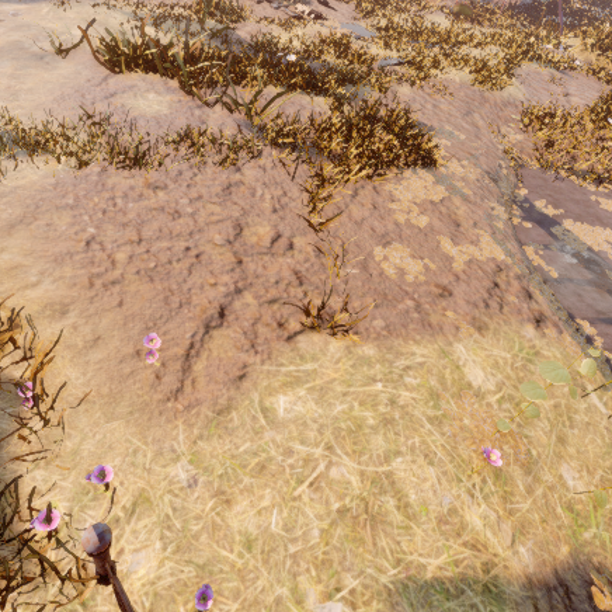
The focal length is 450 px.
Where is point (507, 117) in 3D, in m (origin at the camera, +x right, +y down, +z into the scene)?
(5.77, -5.47, 12.95)

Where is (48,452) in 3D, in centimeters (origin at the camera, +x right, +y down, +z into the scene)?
(-217, 122, 374)

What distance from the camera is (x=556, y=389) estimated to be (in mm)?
5892

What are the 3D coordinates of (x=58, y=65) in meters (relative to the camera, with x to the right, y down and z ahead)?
(-5.02, -4.89, 8.61)

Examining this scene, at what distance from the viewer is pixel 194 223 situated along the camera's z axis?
6151mm

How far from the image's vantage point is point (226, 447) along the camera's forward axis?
411 centimetres

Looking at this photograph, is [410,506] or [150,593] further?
[410,506]

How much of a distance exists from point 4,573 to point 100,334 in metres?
2.21

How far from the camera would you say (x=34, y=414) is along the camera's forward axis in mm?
3925

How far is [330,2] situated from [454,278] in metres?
17.4

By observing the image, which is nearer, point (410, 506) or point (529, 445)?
point (410, 506)

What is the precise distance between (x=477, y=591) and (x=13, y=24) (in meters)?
13.1

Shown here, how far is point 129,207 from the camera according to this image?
6.17 m

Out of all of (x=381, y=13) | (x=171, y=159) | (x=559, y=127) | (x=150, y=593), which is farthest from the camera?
(x=381, y=13)

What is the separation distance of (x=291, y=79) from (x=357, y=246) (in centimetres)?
621

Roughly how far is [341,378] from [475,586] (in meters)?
2.10

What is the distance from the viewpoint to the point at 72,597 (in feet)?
10.3

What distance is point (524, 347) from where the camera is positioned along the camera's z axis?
615 centimetres

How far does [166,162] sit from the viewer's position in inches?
277

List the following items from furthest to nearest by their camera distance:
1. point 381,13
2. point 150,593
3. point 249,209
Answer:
point 381,13
point 249,209
point 150,593

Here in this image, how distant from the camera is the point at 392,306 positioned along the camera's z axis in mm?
5933

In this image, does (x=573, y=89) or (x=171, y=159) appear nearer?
(x=171, y=159)

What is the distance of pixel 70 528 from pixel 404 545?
8.76 ft
